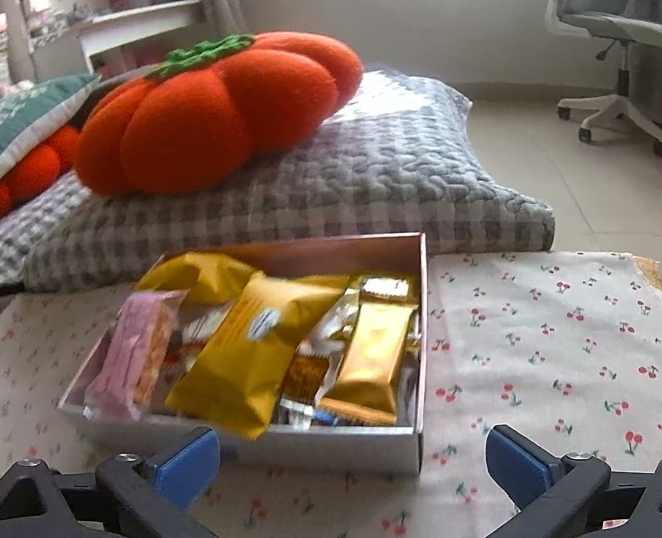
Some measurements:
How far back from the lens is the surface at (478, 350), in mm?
309
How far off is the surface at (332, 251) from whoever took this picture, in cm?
38.8
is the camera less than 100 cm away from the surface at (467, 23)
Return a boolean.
false
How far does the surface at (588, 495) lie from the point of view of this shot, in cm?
6.5
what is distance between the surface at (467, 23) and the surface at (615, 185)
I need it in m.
1.147
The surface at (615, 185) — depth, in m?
1.165
